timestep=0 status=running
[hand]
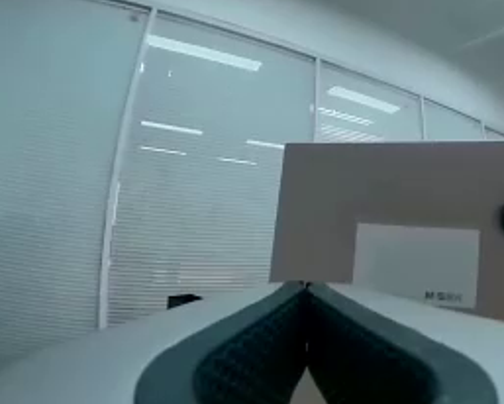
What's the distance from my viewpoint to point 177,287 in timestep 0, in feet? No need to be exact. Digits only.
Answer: 5
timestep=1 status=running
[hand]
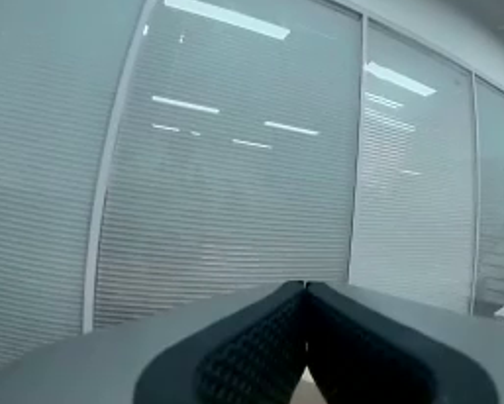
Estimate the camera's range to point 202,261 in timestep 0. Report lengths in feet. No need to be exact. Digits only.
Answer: 5
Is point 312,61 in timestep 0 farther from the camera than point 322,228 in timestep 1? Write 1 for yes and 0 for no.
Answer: 1
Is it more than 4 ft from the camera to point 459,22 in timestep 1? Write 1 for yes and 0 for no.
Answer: 1
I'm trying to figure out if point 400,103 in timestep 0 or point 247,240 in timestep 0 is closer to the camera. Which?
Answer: point 247,240 in timestep 0
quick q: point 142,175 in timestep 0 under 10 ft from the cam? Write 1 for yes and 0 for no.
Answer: 1
